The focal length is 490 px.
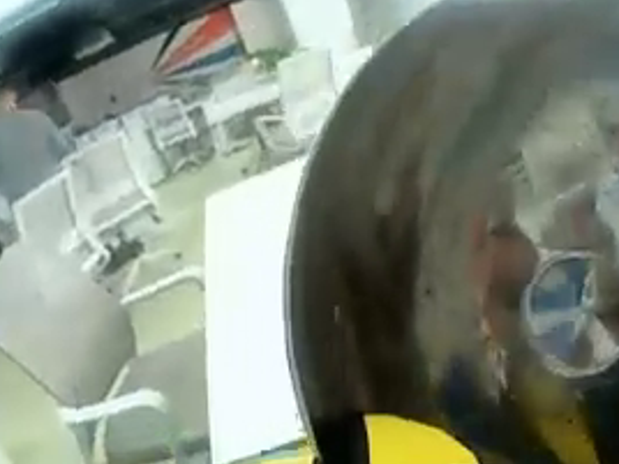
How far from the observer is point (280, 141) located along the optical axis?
3175 millimetres

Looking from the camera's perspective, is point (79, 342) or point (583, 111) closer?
point (583, 111)

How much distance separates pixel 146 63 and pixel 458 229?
5800 mm

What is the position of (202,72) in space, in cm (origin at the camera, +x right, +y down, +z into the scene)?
(-126.7, -187.2, 545.5)

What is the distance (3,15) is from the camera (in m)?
3.524

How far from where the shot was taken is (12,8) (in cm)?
351.8

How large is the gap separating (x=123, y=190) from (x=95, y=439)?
204.3cm

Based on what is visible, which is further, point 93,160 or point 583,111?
point 93,160

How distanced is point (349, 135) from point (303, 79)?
300.2cm

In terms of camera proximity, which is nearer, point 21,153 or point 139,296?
point 139,296

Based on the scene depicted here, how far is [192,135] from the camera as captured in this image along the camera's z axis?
5610 millimetres

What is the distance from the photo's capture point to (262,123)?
3173mm

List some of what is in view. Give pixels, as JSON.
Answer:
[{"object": "steel bowl", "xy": [576, 294]}]

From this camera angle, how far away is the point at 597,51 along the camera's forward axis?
98 millimetres

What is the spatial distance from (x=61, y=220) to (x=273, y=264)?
1.795 m

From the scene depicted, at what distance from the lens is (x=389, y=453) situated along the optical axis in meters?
0.065

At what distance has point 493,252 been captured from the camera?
0.352ft

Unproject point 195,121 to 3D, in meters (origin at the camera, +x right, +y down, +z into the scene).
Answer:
(-1.358, -1.312, 5.599)
